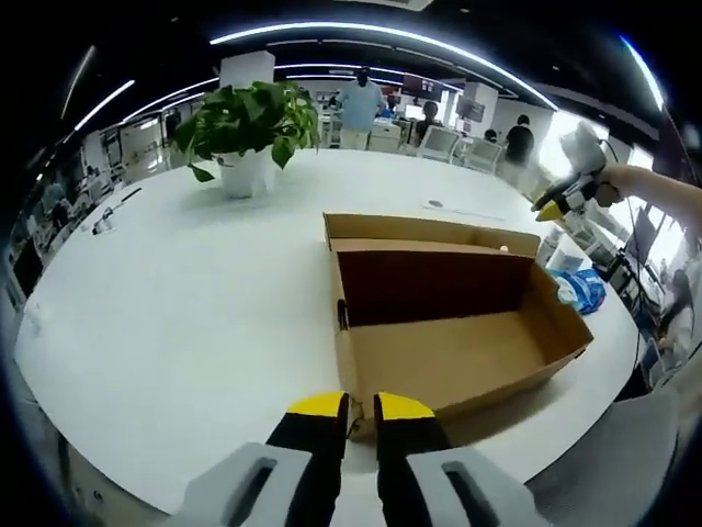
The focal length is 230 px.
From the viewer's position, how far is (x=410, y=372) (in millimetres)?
229

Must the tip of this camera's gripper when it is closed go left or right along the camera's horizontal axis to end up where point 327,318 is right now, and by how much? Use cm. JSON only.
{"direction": "left", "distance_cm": 3.9}

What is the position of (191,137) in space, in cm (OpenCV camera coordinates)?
(-33.4, -28.9, 28.7)

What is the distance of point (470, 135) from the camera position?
107.21 inches

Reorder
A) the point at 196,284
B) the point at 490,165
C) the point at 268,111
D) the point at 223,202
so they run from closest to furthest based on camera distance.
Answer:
1. the point at 196,284
2. the point at 268,111
3. the point at 223,202
4. the point at 490,165

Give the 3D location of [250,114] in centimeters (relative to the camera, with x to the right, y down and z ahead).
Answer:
(-20.0, -30.7, 29.4)

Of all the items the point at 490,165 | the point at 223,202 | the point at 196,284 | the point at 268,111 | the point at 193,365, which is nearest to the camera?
the point at 193,365

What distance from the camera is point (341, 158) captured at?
2.602 ft

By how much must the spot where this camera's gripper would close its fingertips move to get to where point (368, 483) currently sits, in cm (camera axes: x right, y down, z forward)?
(0.8, 12.1, 2.2)

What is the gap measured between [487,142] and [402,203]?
2.889m

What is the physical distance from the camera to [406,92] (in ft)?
7.148

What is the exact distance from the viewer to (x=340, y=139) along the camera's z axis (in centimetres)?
242.1

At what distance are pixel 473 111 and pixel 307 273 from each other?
3.824m

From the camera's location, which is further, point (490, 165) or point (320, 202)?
point (490, 165)

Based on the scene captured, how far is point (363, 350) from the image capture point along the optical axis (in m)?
0.243

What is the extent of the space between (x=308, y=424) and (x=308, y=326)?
0.625 ft

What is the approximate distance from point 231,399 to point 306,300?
153 mm

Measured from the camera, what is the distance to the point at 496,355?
0.252 metres

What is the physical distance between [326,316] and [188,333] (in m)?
0.182

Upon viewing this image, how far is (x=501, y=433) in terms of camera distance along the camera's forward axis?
0.592ft

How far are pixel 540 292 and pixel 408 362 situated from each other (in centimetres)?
22.1

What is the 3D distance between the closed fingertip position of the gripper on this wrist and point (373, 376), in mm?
108

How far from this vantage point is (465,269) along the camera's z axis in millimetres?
261

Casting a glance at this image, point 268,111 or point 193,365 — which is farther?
point 268,111

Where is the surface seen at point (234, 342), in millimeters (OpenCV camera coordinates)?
(-146, 64, 230)

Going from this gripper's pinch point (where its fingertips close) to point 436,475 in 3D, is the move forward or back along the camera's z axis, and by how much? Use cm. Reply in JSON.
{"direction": "back", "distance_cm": 8.1}
